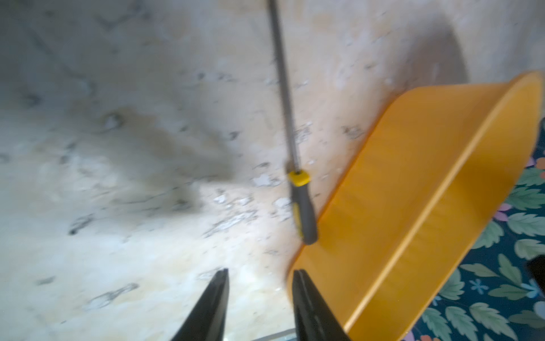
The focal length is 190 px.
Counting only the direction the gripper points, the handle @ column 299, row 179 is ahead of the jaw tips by six centimetres.
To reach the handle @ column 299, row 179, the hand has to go right.
